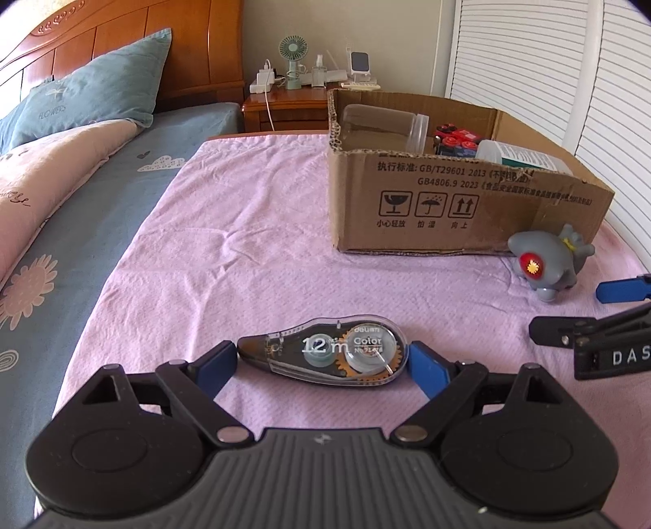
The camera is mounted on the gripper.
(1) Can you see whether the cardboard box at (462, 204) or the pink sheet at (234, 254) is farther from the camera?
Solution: It's the pink sheet.
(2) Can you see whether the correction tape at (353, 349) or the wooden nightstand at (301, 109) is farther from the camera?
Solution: It's the wooden nightstand.
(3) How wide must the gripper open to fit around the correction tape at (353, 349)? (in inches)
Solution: Approximately 1.2 in.
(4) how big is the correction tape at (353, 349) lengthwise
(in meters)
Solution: About 0.080 m.
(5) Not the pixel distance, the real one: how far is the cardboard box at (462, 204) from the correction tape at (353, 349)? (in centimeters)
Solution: They're about 12.2 cm apart.
